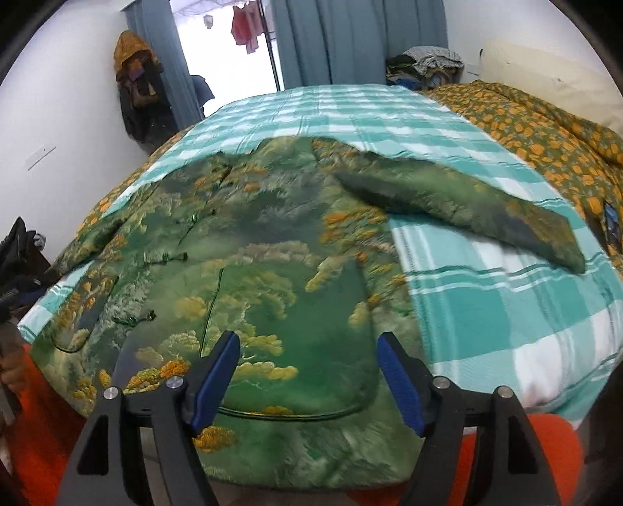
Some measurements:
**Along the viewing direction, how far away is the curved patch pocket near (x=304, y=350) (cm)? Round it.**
17

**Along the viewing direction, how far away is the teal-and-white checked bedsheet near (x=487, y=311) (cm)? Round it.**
18

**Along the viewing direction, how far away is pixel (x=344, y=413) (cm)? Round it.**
13

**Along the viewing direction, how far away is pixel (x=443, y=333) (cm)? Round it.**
18

